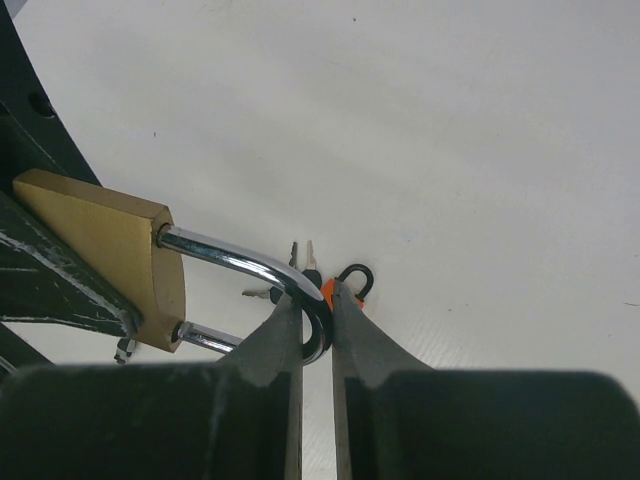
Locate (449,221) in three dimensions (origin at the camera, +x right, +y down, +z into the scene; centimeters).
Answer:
(12.9, -2.4, 39.0)

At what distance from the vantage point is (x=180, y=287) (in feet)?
0.48

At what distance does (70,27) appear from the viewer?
1.669 ft

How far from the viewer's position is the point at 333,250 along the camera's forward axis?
15.72 inches

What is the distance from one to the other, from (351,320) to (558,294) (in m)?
0.34

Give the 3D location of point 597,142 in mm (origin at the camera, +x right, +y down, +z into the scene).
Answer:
(277, -103, 387)

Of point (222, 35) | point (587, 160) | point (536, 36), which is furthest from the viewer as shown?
point (222, 35)

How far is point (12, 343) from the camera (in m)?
0.42

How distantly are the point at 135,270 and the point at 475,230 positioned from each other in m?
0.33

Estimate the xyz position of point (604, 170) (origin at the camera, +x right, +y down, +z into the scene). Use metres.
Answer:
(0.279, -0.074, 0.380)

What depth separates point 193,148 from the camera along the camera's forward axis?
44.5 centimetres

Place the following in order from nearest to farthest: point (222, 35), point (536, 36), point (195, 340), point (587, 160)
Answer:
point (195, 340)
point (587, 160)
point (536, 36)
point (222, 35)

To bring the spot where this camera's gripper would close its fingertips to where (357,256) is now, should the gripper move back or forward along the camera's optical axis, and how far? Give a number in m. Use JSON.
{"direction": "forward", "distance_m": 0.245}

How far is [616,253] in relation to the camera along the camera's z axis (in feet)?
1.19

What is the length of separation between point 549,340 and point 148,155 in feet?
1.52

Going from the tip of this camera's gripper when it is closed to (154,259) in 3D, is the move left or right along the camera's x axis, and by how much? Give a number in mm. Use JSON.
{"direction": "left", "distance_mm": 53}

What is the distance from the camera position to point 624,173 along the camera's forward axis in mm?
377

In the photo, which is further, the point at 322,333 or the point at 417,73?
the point at 417,73

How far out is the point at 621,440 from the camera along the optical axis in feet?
0.10

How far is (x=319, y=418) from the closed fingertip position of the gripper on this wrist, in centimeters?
26.3

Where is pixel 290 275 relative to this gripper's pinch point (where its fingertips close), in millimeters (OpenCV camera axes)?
(-8, -8, -28)

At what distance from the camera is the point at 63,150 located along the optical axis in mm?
139

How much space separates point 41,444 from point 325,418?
369 millimetres

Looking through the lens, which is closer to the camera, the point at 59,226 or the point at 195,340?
the point at 59,226

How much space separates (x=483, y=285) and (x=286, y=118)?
10.77 inches

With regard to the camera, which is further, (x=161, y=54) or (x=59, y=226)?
(x=161, y=54)

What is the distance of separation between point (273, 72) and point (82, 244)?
383 mm
